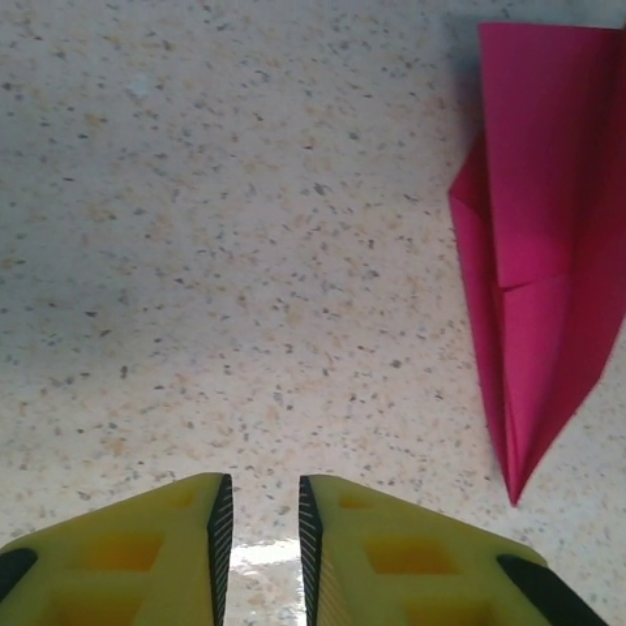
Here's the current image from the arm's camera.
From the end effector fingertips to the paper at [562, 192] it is 19.1 centimeters.
